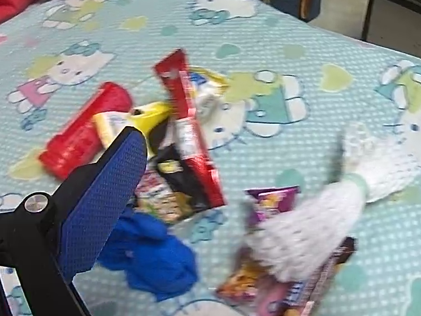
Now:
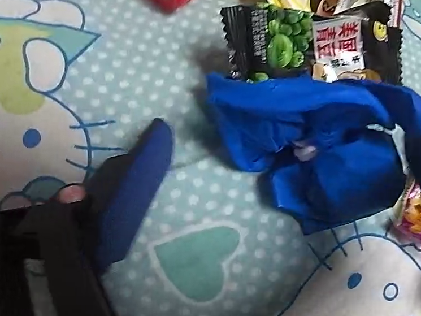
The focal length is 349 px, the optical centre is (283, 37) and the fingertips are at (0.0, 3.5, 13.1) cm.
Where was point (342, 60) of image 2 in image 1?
[155, 192]
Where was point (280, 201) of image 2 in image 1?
[134, 284]
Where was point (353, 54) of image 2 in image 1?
[160, 186]
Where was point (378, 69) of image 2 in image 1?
[184, 190]
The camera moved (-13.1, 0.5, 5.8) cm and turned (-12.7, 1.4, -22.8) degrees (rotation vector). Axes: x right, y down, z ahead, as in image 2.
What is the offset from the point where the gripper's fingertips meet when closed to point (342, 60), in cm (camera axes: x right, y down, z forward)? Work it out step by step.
Match in image 1: (155, 192)
Lens distortion: too large to triangulate
Depth ~ 14.1 cm
Right of the camera = (x - centre x) * depth / focal length = (342 - 283) * 14.1 / 349 = 2.4 cm
Down from the camera = (y - centre y) * depth / focal length = (60 - 37) * 14.1 / 349 = 0.9 cm
From the fingertips = (right, down, depth) - fingertips = (2.4, 0.9, 14.1) - (0.0, 3.5, 13.1) = (2.4, -2.6, 1.0) cm
Would closing now pinch that exact spot? no
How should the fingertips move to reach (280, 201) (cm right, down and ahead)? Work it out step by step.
Match in image 1: (134, 284)
Lens distortion: too large to triangulate
Depth ~ 11.2 cm
Right of the camera ~ -0.1 cm
Down from the camera ~ 5.7 cm
From the fingertips = (right, down, depth) - fingertips = (-0.1, 5.7, 11.2) - (0.0, 3.5, 13.1) = (-0.1, 2.2, -1.9) cm
Would closing now pinch that exact spot? maybe
